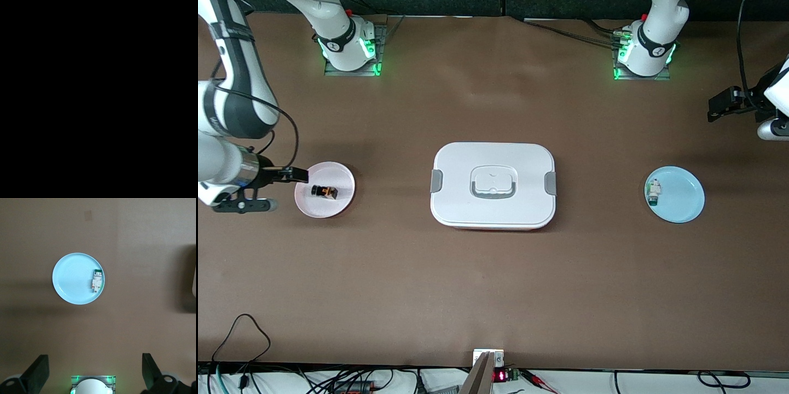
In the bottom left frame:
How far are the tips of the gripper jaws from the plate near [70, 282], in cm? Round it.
About 45 cm from the plate near [70, 282].
